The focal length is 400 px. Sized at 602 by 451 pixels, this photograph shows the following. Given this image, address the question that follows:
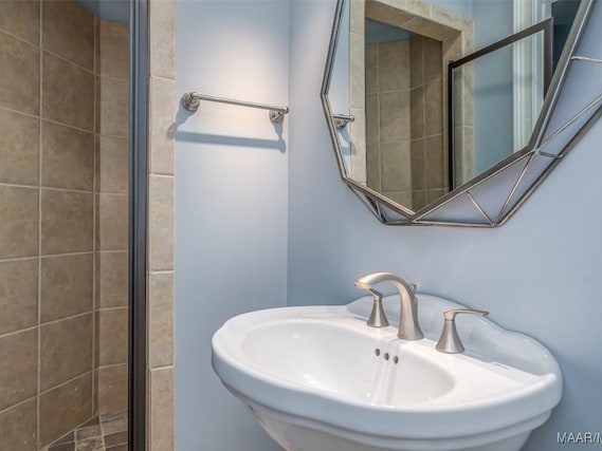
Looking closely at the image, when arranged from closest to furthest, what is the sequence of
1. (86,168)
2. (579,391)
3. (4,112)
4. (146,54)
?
(579,391) < (146,54) < (4,112) < (86,168)

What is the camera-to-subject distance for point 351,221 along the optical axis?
109 centimetres

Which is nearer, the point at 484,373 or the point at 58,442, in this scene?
the point at 484,373

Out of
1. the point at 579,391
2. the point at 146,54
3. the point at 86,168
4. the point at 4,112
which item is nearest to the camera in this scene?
the point at 579,391

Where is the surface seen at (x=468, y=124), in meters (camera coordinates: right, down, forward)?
(0.33, -0.20, 0.80)

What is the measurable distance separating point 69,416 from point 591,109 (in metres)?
2.17

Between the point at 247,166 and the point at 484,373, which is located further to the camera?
the point at 247,166

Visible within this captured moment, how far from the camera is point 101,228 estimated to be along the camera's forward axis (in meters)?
1.94

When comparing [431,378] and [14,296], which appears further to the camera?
[14,296]

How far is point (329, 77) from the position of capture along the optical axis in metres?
1.16

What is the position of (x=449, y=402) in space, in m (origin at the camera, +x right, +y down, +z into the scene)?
(0.19, 0.23, 0.52)

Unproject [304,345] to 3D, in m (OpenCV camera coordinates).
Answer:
(0.01, 0.28, 0.92)

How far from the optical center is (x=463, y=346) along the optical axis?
29.2 inches

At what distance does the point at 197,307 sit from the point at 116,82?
4.55ft

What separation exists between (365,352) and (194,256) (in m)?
0.60

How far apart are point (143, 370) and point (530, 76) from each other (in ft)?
3.84

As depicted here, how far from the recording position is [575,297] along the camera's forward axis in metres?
0.64

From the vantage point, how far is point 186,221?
1176 mm

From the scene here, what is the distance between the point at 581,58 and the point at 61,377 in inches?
82.3

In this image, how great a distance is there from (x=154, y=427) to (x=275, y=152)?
907 mm

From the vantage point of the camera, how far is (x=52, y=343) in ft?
5.58

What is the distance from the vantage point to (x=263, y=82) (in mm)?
1318

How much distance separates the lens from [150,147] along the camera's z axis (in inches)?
44.3
